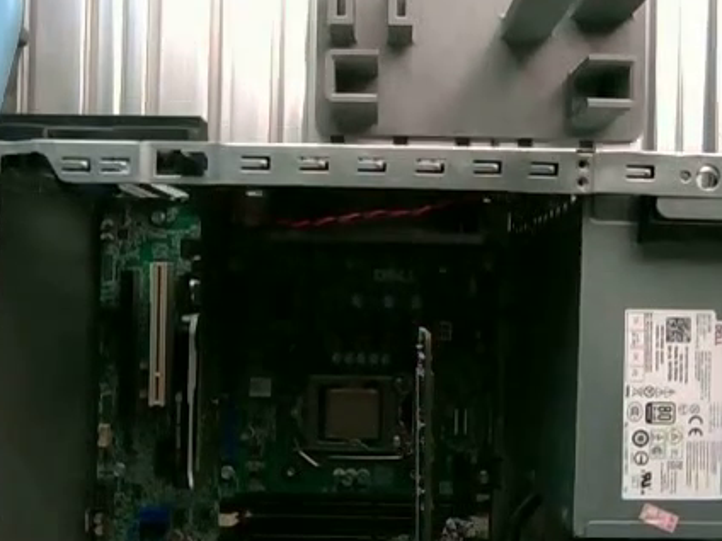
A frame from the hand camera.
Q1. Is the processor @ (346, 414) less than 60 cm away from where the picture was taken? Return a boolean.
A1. true

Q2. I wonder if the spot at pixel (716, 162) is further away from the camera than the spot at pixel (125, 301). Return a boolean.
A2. false

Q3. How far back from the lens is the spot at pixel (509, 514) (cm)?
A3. 41.0

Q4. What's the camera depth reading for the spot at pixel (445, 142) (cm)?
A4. 42.9

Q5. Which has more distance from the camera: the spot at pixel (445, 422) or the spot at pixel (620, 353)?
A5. spot at pixel (445, 422)

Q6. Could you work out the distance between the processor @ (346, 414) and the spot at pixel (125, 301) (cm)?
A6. 15.0

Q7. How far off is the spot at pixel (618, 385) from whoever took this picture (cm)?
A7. 26.9

